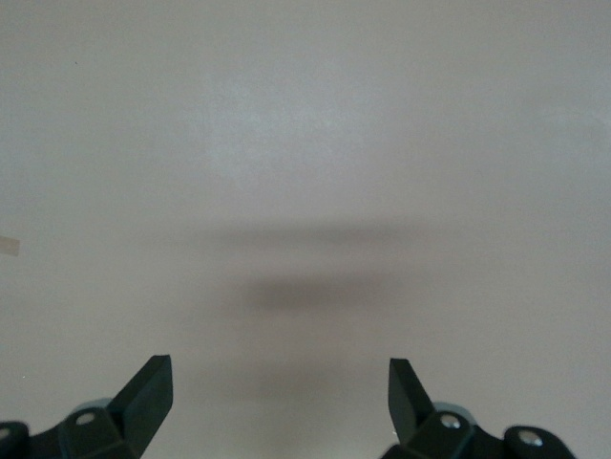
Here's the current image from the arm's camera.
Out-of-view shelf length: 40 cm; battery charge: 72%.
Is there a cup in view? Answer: No, there isn't.
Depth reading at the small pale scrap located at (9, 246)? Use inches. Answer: 19.4
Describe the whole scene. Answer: Two dark gripper fingers with metal screws reach in from the bottom edge, spread apart over a plain, pale surface. Soft shadows fall across the middle, and a small tan strip sits at the left edge. The rest of the surface is almost empty.
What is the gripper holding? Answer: Nothing.
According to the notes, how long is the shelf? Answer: The shelf is 40 cm long.
